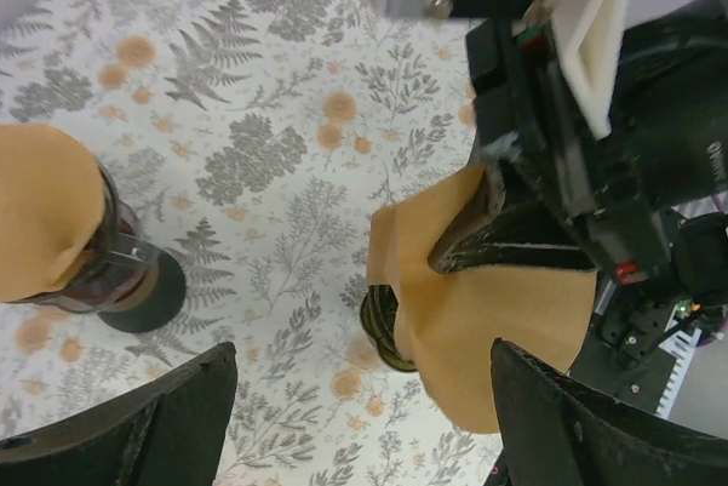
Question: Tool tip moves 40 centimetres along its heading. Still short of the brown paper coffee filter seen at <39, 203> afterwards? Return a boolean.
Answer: False

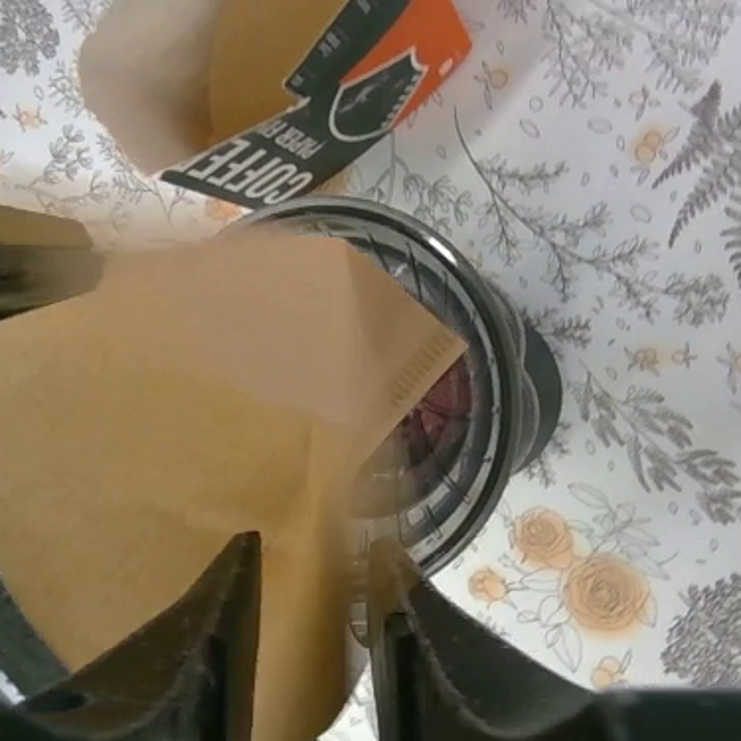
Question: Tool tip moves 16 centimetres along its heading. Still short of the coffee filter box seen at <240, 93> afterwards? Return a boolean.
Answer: True

